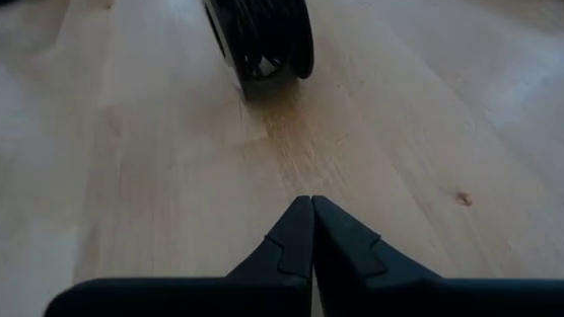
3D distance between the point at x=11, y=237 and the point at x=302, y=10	0.158m
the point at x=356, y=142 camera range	0.142m
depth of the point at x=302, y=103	0.161m
